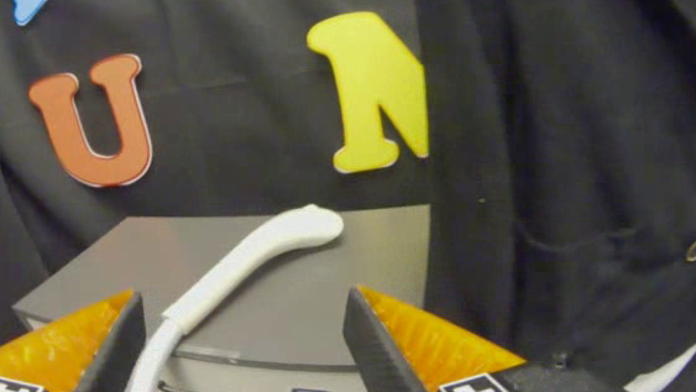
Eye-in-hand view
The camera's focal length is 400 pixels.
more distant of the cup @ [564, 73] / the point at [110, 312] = not in the image
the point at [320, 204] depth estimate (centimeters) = 76
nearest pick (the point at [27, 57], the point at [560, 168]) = point at [560, 168]
